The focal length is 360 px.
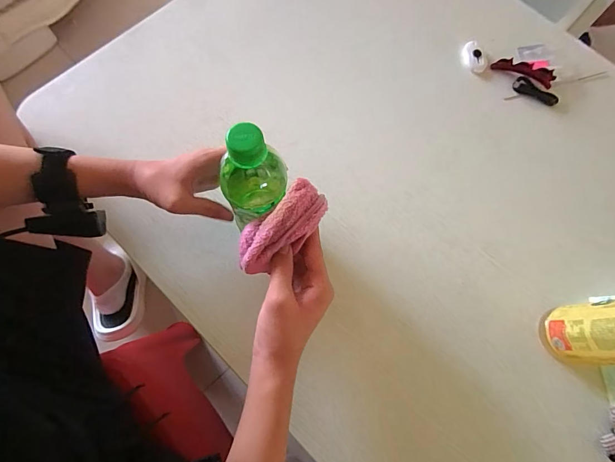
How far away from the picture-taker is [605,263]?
0.48m

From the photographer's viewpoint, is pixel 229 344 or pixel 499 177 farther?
pixel 499 177

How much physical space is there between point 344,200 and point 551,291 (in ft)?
0.98

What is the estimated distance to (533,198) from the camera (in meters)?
0.52

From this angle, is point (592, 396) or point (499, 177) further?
point (499, 177)

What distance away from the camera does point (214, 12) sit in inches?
23.49

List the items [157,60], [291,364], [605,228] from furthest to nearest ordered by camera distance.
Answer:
[157,60] > [605,228] > [291,364]

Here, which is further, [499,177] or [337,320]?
[499,177]

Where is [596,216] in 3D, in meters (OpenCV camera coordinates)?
(0.413, -0.021, 0.507)

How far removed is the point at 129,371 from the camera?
0.49 meters

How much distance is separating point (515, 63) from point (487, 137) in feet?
0.45

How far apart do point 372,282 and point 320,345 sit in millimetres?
105

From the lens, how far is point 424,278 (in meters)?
0.47

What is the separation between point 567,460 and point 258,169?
479 millimetres

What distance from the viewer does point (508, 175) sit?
52.5 centimetres

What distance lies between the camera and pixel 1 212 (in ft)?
1.21

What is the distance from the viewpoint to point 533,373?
430 millimetres

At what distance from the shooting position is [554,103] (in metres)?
0.55

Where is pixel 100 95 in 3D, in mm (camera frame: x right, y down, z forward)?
(-318, -207, 545)

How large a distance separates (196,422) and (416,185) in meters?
0.46

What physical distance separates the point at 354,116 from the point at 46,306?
47.3cm

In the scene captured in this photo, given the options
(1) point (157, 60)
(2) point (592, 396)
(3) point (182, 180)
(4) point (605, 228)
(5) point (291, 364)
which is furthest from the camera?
(1) point (157, 60)

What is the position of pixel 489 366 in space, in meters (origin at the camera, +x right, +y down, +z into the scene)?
(0.221, 0.165, 0.434)
